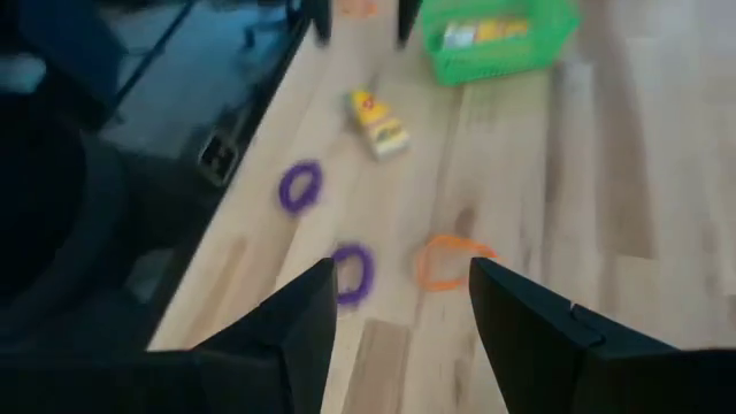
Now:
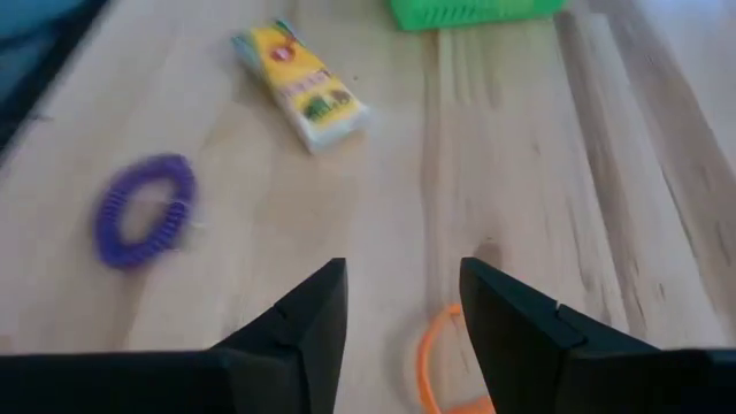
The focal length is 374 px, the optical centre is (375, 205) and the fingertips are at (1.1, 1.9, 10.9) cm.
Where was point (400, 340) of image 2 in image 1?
[411, 254]
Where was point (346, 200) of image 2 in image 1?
[394, 185]
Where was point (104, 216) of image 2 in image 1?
[283, 188]
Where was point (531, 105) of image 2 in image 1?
[516, 130]
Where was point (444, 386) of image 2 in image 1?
[431, 273]
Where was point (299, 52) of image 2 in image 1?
[376, 103]
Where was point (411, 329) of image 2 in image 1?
[417, 248]
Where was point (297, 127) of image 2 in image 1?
[372, 146]
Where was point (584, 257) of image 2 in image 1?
[525, 219]
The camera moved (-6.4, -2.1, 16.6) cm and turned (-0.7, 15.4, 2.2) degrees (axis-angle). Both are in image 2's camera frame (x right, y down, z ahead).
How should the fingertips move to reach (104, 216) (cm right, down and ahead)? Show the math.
Same point in image 1: (283, 188)
Lens distortion: too large to triangulate
Depth ~ 17.1 cm
Right of the camera ~ -12.6 cm
Down from the camera ~ 0.5 cm
Offset = (right, down, depth) - fingertips = (-12.6, 0.5, 17.1) - (1.1, 1.9, 10.9) = (-13.7, -1.4, 6.2) cm
Is that point where the fingertips would close? no
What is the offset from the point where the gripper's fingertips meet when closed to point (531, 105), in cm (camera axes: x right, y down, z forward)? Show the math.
Same point in image 1: (516, 130)
Lens distortion: small
Corrected for the turn = (516, 130) rotated by (0.7, -15.4, -2.2) degrees = (407, 127)
Shift in x = 407 - 531 = -124 px
Pixels from centre = 407 - 375 = 32 px
Depth = (focal length * move right - pixels from centre * move ahead) / shift = (374 * (-6.4) - 32 * 16.6) / (-124) = (-2393.6 - 531.2) / (-124) = -2924.8 / (-124) = 23.6 cm
Right of the camera ~ 9.9 cm
Down from the camera ~ -6.4 cm
Offset = (right, down, depth) - fingertips = (9.9, -6.4, 23.6) - (1.1, 1.9, 10.9) = (8.8, -8.3, 12.7) cm
Is that point where the fingertips would close? no
